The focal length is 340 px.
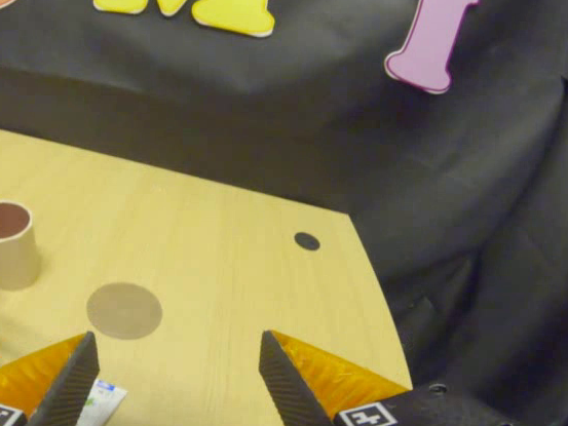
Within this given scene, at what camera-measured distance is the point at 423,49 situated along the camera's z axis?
0.52 meters

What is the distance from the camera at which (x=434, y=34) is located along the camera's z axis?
0.50 m

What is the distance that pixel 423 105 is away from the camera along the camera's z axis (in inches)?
23.30

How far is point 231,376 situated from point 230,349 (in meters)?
0.04

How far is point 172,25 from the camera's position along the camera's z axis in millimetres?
492

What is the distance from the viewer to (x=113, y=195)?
0.52 m

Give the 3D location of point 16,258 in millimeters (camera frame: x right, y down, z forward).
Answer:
(-277, 62, 264)

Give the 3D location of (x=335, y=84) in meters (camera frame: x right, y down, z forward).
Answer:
(0.108, -0.259, 0.563)

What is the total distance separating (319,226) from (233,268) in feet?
0.82

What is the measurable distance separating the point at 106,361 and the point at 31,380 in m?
0.24

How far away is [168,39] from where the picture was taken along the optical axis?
0.51 meters

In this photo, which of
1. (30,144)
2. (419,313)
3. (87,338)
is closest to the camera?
(87,338)

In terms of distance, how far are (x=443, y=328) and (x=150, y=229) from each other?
0.85m

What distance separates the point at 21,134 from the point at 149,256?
51.1 centimetres

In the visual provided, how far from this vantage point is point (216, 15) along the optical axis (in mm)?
486

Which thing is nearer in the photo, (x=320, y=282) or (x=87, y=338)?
(x=87, y=338)

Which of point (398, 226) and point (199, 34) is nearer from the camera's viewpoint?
point (199, 34)

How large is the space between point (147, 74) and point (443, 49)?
23.04 inches

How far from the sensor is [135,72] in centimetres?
52.9

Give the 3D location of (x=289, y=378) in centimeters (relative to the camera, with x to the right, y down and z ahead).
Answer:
(0.6, 6.9, 10.9)

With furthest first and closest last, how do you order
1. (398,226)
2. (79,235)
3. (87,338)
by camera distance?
(398,226) > (79,235) > (87,338)

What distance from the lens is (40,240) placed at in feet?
1.22

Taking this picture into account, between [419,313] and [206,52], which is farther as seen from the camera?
[419,313]
